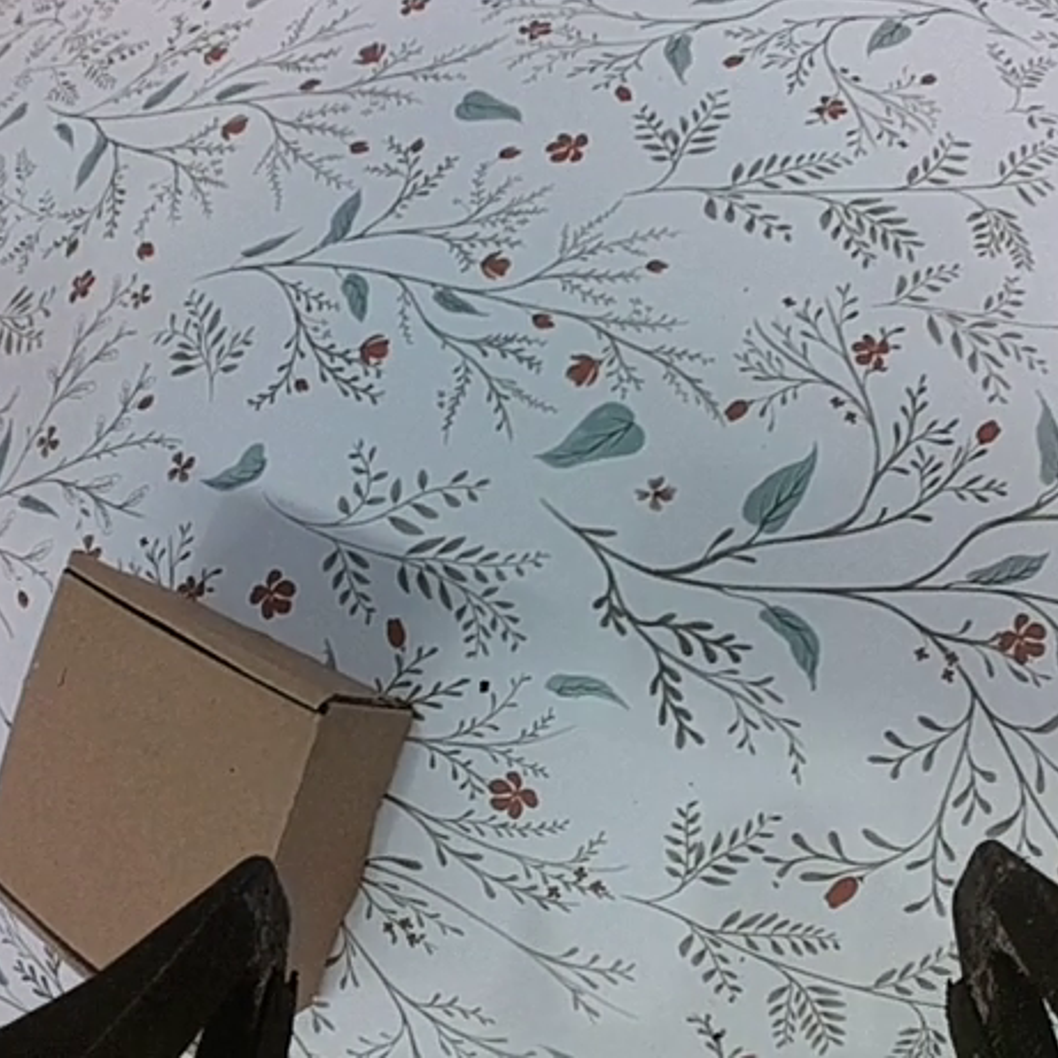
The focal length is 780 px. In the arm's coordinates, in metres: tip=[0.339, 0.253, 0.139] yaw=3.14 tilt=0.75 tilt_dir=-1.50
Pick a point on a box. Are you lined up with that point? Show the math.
Box: pixel (182, 747)
Spot straight below the gripper: (648, 819)
Error right in the picture ≈ -0.116 m
Error up in the picture ≈ 0.018 m
Picture right, in the arm's axes = (cos(yaw), sin(yaw)) = (cos(3.14), sin(3.14)) = (-1.000, 0.002)
Picture up, in the arm's axes = (-sin(yaw), cos(yaw)) = (-0.002, -1.000)
Move = error right × picture right + error up × picture up = -0.116 × (-1.000, 0.002) + 0.018 × (-0.002, -1.000) = (0.116, -0.018) m
New position = tip + move = (0.339, 0.253) + (0.116, -0.018) = (0.455, 0.235) m
Length of the move = √(0.116² + (-0.018)²) = 0.117 m
Lined up (within 0.02 m)? 0.117 ≥ 0.02, so no
